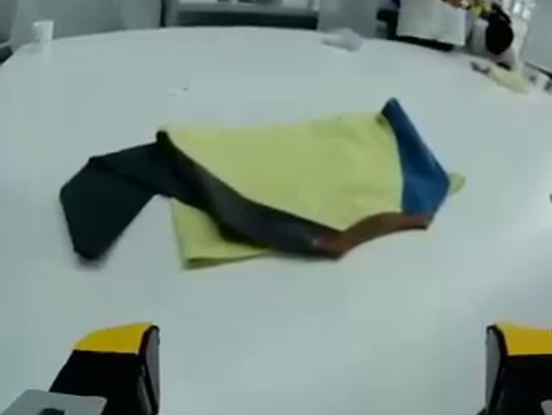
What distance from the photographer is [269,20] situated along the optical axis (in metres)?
2.401

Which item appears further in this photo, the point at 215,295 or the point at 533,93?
the point at 533,93

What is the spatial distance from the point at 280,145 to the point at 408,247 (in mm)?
207

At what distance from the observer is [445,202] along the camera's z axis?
1.259ft

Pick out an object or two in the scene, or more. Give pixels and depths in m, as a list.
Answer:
- white desk (292, 322): 0.241 m

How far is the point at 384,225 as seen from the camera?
330 millimetres

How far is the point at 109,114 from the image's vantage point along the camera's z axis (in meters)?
0.452

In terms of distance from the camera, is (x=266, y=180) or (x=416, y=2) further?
(x=416, y=2)

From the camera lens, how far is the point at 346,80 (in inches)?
27.88

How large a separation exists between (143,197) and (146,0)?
253.3cm

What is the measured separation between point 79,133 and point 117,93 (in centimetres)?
14.3

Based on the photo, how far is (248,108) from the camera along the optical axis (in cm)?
51.8

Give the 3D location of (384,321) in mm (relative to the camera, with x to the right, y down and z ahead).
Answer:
(82, 90, 247)

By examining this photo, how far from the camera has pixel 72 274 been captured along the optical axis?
0.241 meters

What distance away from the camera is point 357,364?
21.7 cm

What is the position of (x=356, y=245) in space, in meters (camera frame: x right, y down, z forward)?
(0.074, 0.036, 0.310)

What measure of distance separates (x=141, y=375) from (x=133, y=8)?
9.089 ft

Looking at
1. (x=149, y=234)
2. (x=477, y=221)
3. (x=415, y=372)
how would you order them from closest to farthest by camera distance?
(x=415, y=372)
(x=149, y=234)
(x=477, y=221)
